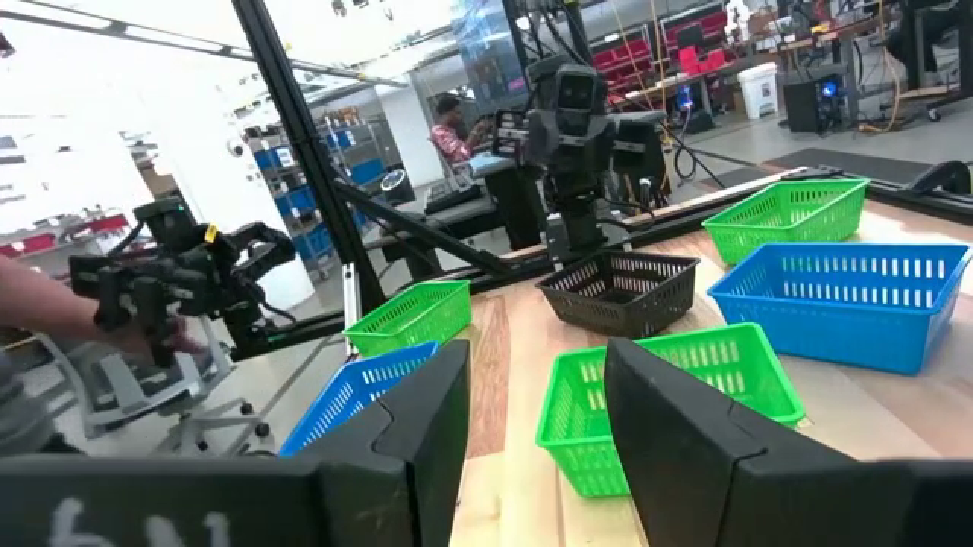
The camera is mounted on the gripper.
Moving forward 10 cm along where it's aimed, does the hand stay short of the blue basket located at (843, 325)?
Options: No | Yes
Answer: Yes
Find the left/right offset of the blue basket located at (843, 325) relative to the tips of the gripper.
Options: 24.1 cm to the right | 24.1 cm to the left
Answer: 24.1 cm to the right
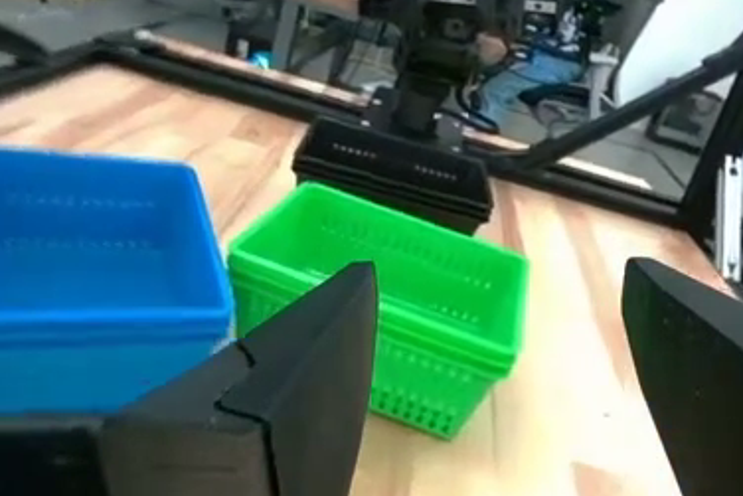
Moving forward 25 cm along where it's aimed, does the hand stay short of the blue basket located at (28, 323)?
Options: No | Yes
Answer: No
Find the left/right offset of the blue basket located at (28, 323) relative to the tips of the gripper.
Options: 16.1 cm to the left | 16.1 cm to the right
Answer: 16.1 cm to the left
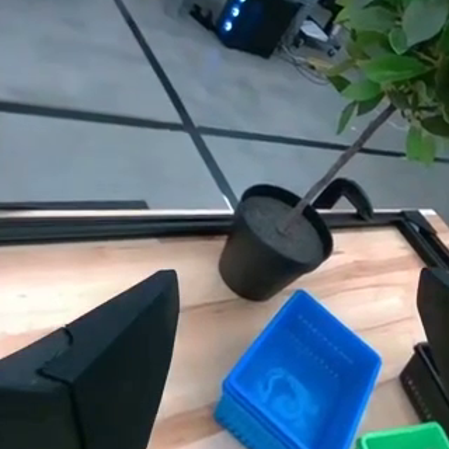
Moving forward 50 cm along where it's aimed, does the hand stay short of the blue basket located at (298, 387)?
Options: No | Yes
Answer: No
